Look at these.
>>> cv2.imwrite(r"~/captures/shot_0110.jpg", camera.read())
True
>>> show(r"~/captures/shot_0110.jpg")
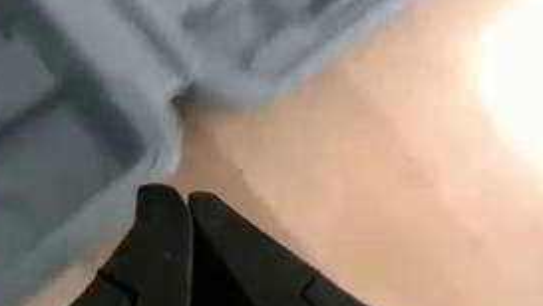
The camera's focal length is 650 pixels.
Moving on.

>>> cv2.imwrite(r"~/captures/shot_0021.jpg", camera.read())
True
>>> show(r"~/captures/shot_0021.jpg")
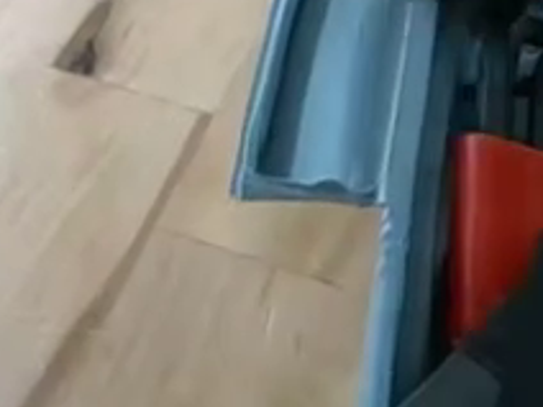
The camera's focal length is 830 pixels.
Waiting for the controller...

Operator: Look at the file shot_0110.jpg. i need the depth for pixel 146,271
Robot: 7.5cm.
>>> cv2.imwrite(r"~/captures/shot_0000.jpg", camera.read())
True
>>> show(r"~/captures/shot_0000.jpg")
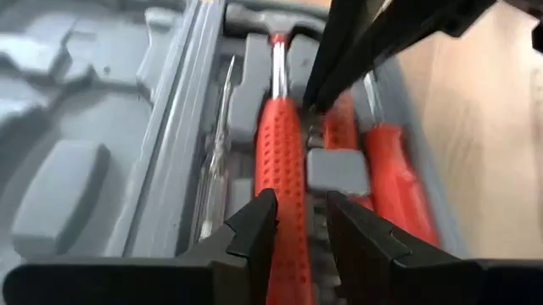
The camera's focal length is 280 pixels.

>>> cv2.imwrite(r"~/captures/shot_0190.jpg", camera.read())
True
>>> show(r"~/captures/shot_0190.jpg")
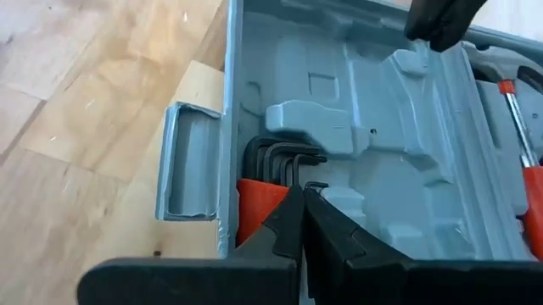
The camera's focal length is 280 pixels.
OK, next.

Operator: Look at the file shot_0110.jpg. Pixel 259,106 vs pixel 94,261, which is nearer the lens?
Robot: Pixel 94,261.
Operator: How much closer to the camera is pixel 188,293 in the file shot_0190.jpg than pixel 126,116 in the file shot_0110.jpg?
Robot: 9.0cm.
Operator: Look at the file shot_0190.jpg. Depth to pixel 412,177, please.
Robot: 14.9cm.
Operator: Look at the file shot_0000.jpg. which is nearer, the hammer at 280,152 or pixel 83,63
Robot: The hammer at 280,152.
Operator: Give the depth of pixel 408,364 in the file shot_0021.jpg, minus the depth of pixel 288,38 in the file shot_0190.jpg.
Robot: -6.1cm.
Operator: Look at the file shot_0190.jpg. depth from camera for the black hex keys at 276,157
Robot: 12.6cm.
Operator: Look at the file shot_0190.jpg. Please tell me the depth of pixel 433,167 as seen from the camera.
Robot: 14.8cm.
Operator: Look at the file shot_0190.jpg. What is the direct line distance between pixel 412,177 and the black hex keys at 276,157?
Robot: 7.9cm.
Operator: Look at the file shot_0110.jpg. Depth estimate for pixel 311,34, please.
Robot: 17.4cm.
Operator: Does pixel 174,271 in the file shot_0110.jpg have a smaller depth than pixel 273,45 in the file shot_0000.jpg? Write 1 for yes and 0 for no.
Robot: 1
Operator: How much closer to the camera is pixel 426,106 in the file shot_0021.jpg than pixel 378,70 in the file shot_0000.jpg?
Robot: 6.5cm.
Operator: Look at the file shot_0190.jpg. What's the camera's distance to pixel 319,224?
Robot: 7.6cm.
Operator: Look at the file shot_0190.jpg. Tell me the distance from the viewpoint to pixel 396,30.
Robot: 16.8cm.
